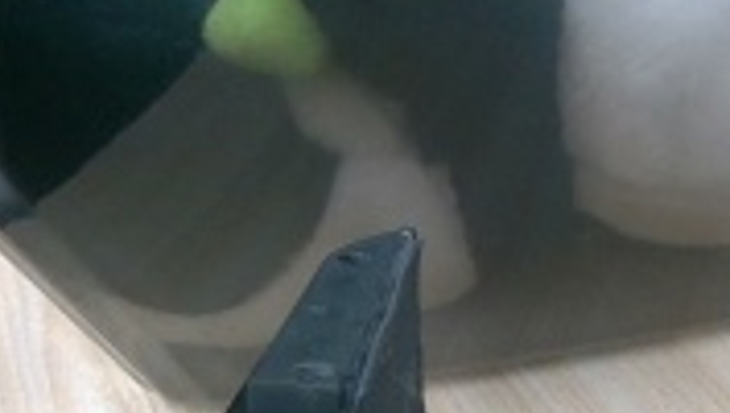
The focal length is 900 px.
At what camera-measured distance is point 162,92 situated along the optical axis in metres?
0.14

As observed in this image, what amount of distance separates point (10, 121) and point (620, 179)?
0.10 meters

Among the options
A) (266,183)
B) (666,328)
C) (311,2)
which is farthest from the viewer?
(666,328)

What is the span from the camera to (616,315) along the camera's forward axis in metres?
0.18

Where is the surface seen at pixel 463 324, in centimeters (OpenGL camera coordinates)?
(2.1, -2.4, -18.4)

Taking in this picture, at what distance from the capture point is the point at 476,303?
7.01 inches

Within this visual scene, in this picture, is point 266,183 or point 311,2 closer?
point 311,2

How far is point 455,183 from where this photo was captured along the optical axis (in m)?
0.15

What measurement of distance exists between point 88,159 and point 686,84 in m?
0.09

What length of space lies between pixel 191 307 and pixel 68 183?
3.7 cm

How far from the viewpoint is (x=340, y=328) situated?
0.08 meters

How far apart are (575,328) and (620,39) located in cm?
7.7

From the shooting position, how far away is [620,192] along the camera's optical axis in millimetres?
155

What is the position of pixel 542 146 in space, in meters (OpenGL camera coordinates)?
(0.029, 0.010, -0.146)

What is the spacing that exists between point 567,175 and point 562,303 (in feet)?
0.12

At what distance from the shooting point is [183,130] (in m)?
0.14

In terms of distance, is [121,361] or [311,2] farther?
[121,361]

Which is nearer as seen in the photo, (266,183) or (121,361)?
(266,183)

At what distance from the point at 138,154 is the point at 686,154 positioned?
0.09 metres

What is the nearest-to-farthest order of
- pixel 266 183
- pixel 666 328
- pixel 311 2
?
pixel 311 2, pixel 266 183, pixel 666 328

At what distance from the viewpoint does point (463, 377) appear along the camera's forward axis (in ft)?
0.67

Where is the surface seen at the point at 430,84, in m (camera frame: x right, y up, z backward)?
(0.010, 0.018, -0.136)

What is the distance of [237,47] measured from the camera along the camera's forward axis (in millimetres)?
131
